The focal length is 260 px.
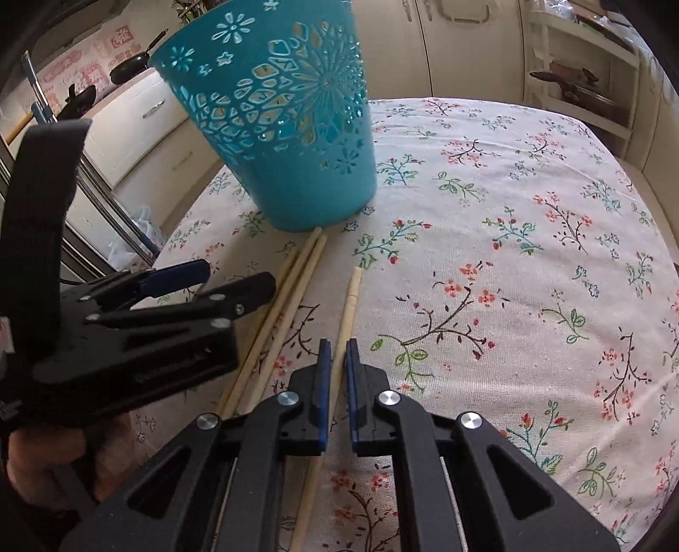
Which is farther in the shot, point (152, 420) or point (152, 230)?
point (152, 230)

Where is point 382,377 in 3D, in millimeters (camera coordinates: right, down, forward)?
(16, 35, 96)

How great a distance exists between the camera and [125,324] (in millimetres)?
76

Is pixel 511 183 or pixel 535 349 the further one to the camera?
pixel 511 183

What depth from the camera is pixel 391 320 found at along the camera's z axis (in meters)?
0.13

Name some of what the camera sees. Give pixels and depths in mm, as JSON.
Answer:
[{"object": "single chopstick", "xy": [349, 305], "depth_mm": 145}, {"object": "floral tablecloth", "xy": [509, 254], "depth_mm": 134}, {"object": "teal basket", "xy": [289, 127], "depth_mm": 113}]

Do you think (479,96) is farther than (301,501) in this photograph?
Yes

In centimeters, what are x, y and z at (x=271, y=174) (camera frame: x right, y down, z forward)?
(-4.0, -6.6, 14.0)

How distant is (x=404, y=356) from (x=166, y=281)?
0.16 meters

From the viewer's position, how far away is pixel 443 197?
0.17 metres

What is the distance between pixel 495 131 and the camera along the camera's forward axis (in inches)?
8.00

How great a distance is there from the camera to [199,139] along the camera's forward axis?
3.530ft

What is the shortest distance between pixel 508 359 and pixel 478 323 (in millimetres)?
25

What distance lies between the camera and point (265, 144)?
0.392 feet

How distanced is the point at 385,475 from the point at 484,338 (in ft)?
0.27

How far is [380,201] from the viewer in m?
0.19

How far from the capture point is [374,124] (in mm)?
257

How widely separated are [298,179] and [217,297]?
3.29 inches
